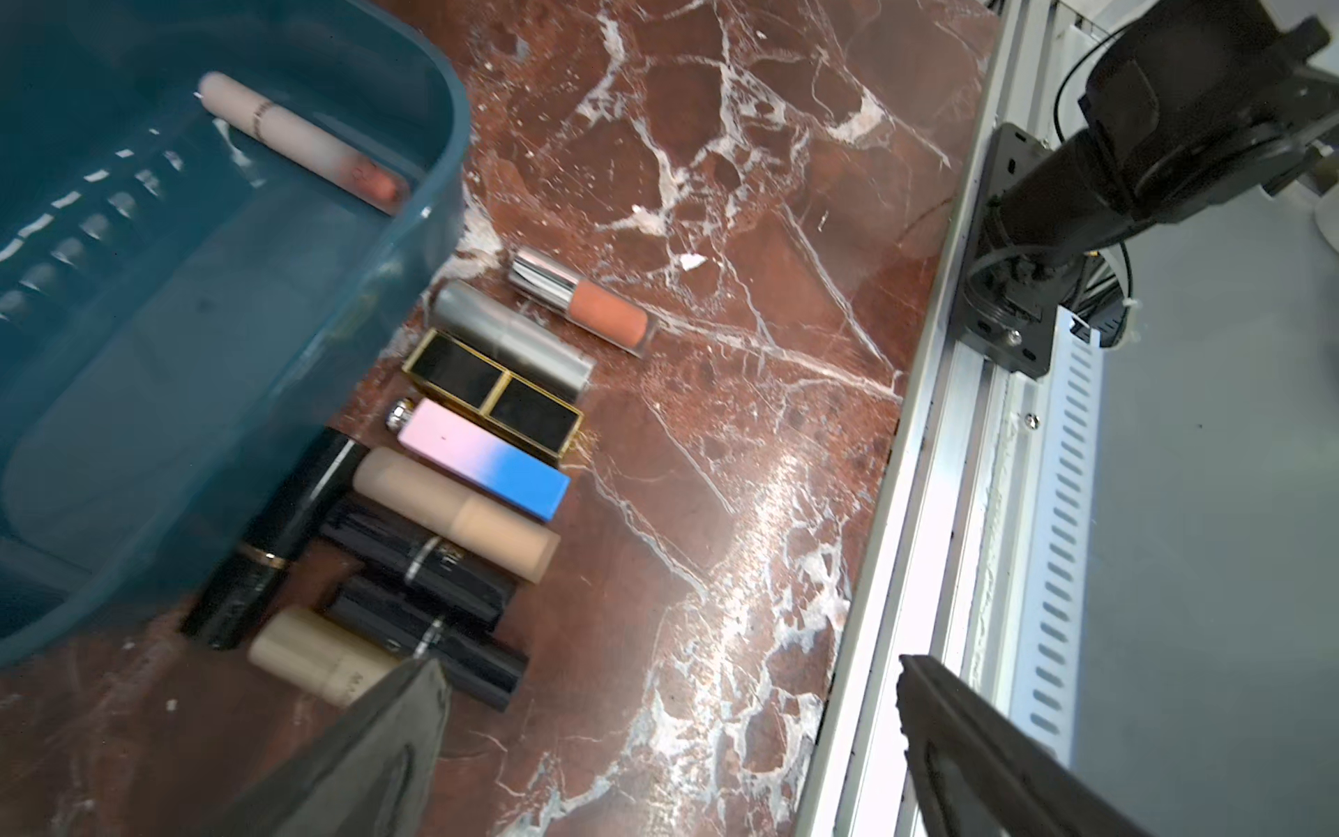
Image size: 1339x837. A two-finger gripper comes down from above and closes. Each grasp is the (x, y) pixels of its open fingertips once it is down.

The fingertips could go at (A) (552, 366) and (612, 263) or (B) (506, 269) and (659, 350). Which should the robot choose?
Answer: A

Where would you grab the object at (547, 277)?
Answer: [[565, 346], [600, 280]]

